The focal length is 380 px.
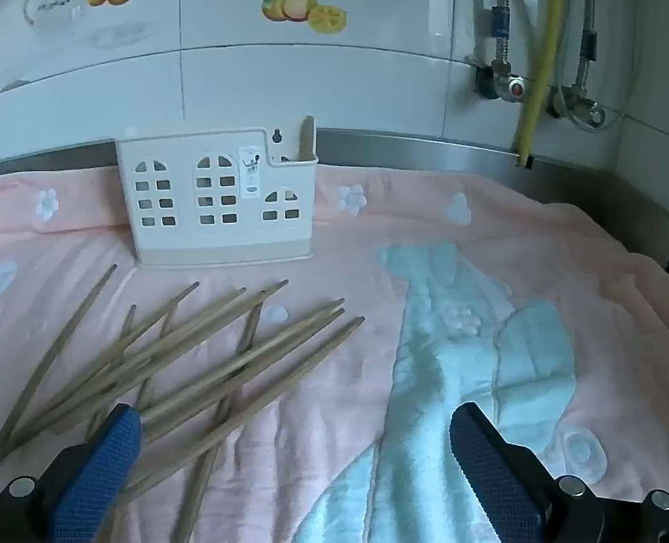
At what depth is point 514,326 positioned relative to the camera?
33.6 centimetres

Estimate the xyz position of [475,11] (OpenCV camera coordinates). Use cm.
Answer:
(18.9, -33.3, 38.1)

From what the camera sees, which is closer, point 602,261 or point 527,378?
point 527,378

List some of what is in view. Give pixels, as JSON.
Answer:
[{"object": "yellow hose", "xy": [552, 15]}]

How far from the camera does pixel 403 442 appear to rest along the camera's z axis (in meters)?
0.218

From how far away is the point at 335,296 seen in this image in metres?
0.356

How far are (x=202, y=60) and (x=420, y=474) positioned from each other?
18.63 inches

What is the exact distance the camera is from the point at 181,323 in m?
0.304

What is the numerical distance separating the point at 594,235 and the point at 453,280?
0.844ft

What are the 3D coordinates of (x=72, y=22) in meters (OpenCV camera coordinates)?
(-0.322, -0.337, 0.328)

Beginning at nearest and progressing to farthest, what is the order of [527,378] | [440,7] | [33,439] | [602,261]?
1. [33,439]
2. [527,378]
3. [440,7]
4. [602,261]

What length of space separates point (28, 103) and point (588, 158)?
83.8 centimetres

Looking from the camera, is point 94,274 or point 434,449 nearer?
point 434,449

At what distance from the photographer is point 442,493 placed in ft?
0.625

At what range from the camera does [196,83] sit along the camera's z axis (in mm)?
409

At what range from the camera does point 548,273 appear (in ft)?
1.369

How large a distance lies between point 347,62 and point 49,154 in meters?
0.414

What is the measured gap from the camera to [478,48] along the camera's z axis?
40.8 centimetres
